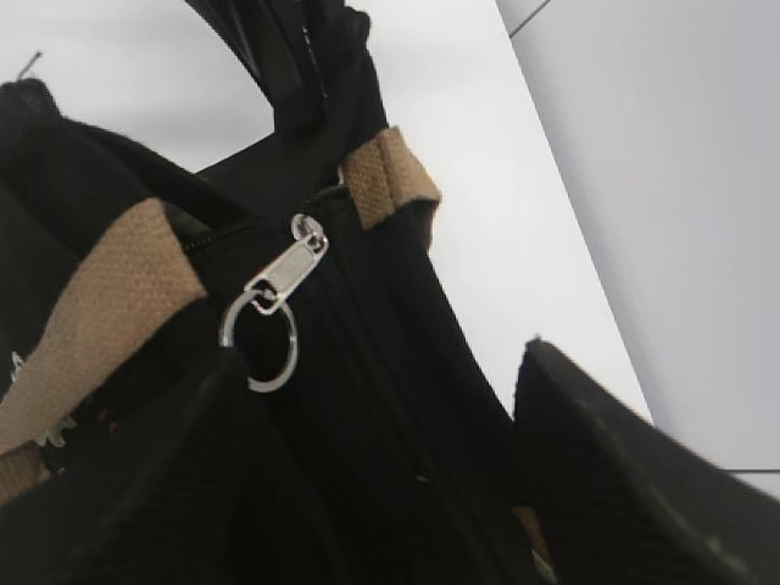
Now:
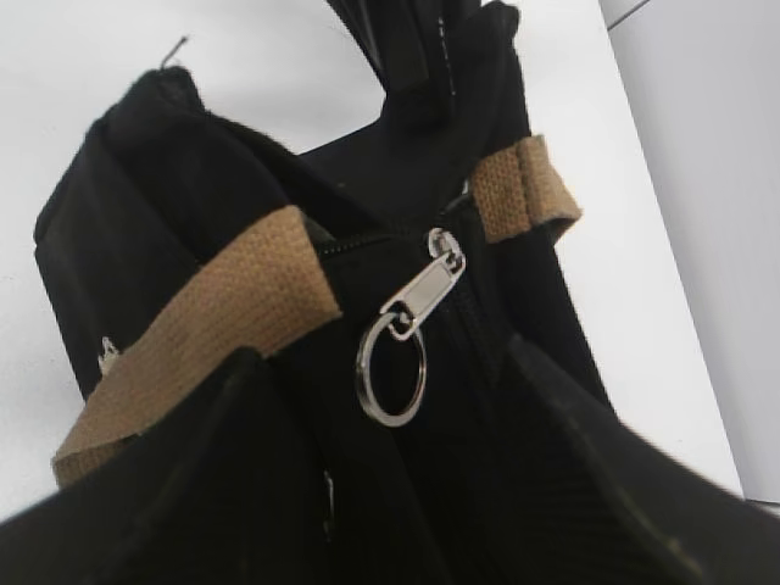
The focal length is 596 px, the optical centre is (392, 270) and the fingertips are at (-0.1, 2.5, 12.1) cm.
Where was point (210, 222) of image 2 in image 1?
[82, 221]
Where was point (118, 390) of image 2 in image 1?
[24, 396]
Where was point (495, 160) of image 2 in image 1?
[361, 152]
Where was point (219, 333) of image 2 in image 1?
[102, 324]
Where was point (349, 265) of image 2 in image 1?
[219, 251]
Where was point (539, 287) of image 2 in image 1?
[407, 263]
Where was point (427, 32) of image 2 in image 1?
[293, 41]
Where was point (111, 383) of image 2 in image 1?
[17, 391]
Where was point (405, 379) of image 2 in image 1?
[275, 349]
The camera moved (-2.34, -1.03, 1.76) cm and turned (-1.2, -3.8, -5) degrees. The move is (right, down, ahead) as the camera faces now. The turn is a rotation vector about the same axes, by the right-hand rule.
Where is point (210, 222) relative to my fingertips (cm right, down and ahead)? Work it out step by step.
Match in image 1: (82, 221)
Lens distortion: small
Corrected for the turn = (82, 221) rotated by (1.2, 3.8, 5) degrees = (136, 186)
Parallax in x = 136 - 210 = -74 px
Pixels from centre = 136 - 392 = -256 px
Depth = (focal length · move right - pixels from centre · move ahead) / parallax = (596 · (-2.34) - (-256) · 1.76) / (-74) = (-1394.64 - (-450.56)) / (-74) = -944.08 / (-74) = 12.8 cm
Right of the camera = (x - centre x) · depth / focal length = (210 - 392) · 12.8 / 596 = -3.9 cm
Down from the camera = (y - centre y) · depth / focal length = (222 - 270) · 12.8 / 596 = -1.0 cm
From the fingertips = (right, down, depth) - fingertips = (-3.9, -1.0, 12.8) - (-0.1, 2.5, 12.1) = (-3.8, -3.5, 0.7) cm
Between the fingers? no
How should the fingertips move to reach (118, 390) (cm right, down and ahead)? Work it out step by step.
Match in image 1: (24, 396)
Lens distortion: small
Corrected for the turn = (24, 396) rotated by (1.2, 3.8, 5) degrees = (69, 349)
Parallax in x = 69 - 118 = -49 px
Pixels from centre = 69 - 392 = -323 px
Depth = (focal length · move right - pixels from centre · move ahead) / parallax = (596 · (-2.34) - (-323) · 1.76) / (-49) = (-1394.64 - (-568.48)) / (-49) = -826.16 / (-49) = 16.9 cm
Right of the camera = (x - centre x) · depth / focal length = (118 - 392) · 16.9 / 596 = -7.8 cm
Down from the camera = (y - centre y) · depth / focal length = (390 - 270) · 16.9 / 596 = 3.4 cm
From the fingertips = (right, down, depth) - fingertips = (-7.8, 3.4, 16.9) - (-0.1, 2.5, 12.1) = (-7.7, 0.9, 4.8) cm
Between the fingers? no
